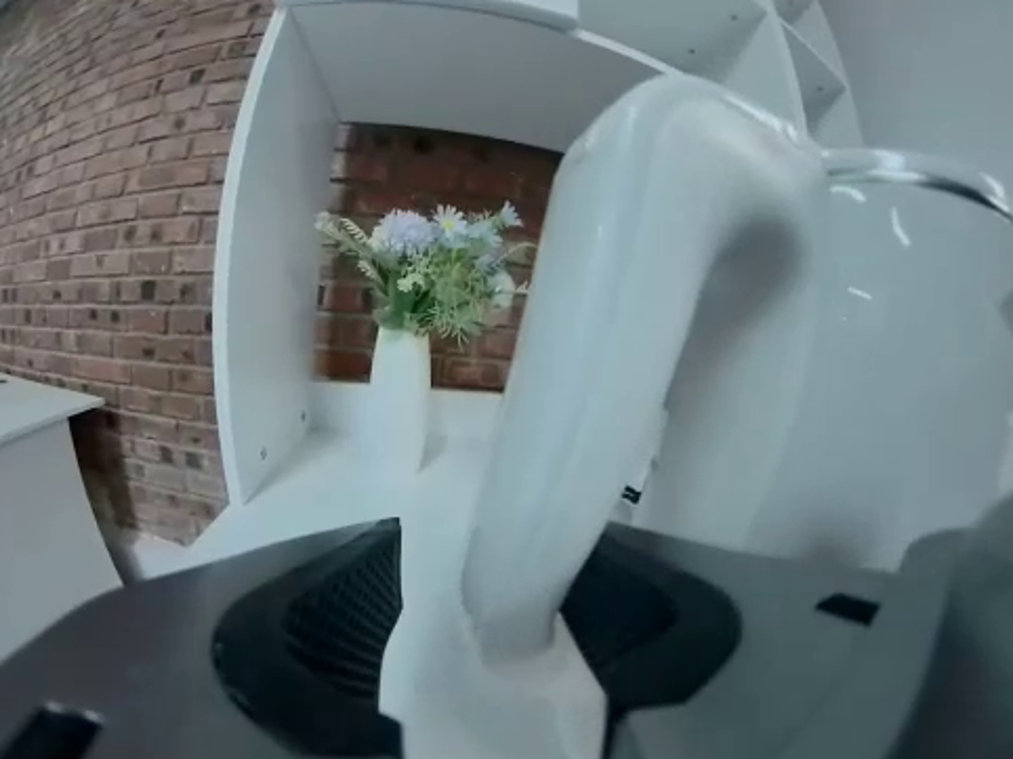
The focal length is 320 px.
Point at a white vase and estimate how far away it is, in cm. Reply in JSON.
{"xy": [400, 377], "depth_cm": 35.9}
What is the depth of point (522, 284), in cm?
58.4
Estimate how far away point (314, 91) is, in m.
0.31
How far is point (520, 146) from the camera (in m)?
0.55
